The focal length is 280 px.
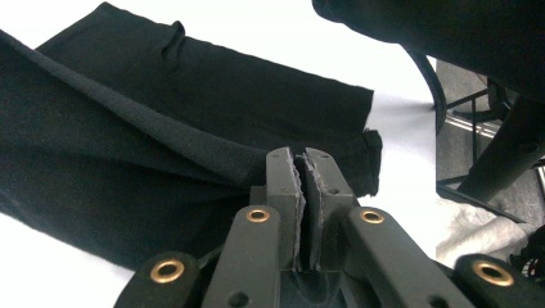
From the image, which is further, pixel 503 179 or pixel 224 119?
pixel 503 179

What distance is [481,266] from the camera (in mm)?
57

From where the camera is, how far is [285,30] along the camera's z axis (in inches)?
13.83

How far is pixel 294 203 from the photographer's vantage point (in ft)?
0.278

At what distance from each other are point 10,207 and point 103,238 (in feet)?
0.204

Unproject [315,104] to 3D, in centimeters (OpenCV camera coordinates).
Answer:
(4.2, -4.9, 27.3)

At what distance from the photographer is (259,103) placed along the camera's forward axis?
26.4 centimetres

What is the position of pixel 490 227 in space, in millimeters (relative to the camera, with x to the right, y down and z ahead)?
(215, 73, 273)

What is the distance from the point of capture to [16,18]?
0.986 feet

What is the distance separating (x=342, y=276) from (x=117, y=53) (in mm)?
304

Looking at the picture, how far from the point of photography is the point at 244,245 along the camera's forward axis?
0.203 feet

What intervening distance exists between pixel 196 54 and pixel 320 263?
0.273m

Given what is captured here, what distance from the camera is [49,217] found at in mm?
178

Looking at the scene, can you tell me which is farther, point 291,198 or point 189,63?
point 189,63

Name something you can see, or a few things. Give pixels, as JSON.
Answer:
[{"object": "garment", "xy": [161, 148]}]

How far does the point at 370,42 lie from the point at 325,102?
14.2cm

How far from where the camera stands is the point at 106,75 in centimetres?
26.3

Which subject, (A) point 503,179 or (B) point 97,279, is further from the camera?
(A) point 503,179
